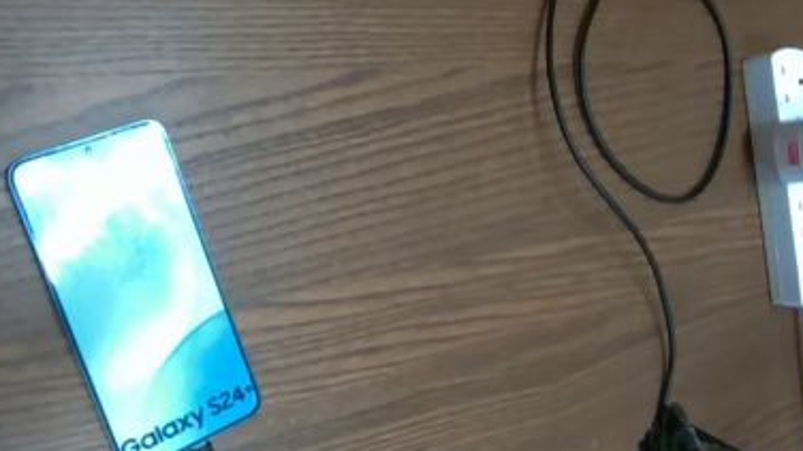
- the phone at [107, 212] longest visible dimension: 15.7 centimetres.
- the phone at [107, 212] width estimate: 7.3 centimetres.
- the phone at [107, 212] z distance from camera: 32.6 centimetres.
